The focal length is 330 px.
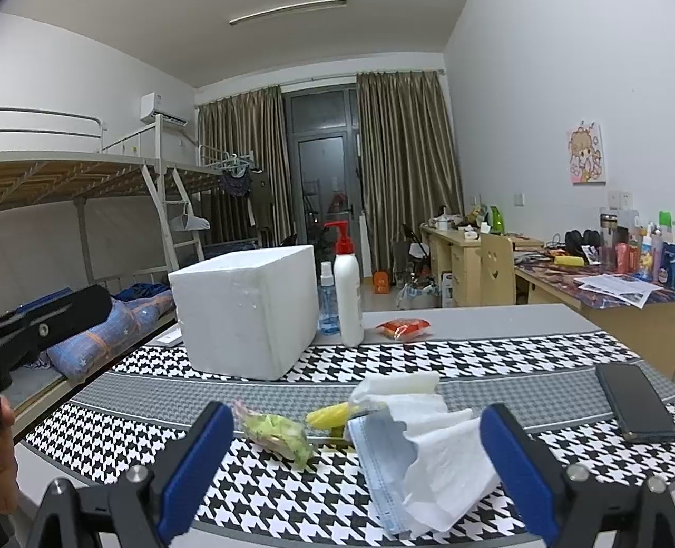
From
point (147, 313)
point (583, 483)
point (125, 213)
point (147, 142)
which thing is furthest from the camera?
point (147, 142)

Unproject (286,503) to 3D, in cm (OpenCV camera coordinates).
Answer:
(-4.4, 18.1, 20.8)

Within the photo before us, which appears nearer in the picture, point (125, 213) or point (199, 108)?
point (125, 213)

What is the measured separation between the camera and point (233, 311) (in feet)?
1.338

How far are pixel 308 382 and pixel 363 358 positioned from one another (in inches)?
3.77

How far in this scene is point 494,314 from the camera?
1.911ft

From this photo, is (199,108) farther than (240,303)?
Yes

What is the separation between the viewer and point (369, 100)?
361.6 centimetres

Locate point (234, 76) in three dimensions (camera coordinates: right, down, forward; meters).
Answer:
(-1.448, -2.810, 3.745)

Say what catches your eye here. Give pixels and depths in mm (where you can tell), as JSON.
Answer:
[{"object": "houndstooth table", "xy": [487, 352], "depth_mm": 433}, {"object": "red packet", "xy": [404, 328], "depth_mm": 507}, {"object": "small clear spray bottle", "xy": [326, 302]}, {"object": "black phone", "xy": [635, 402]}, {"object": "white pump bottle", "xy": [348, 286], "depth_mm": 490}]

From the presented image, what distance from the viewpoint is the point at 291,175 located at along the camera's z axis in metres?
4.027

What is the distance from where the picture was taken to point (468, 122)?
3026 millimetres

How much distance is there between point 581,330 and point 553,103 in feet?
5.312

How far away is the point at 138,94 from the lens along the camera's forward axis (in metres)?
2.687

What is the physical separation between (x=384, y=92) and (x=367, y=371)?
158.08 inches

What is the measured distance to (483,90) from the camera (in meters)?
2.399

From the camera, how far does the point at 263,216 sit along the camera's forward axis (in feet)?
12.338

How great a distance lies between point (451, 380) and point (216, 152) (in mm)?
4312
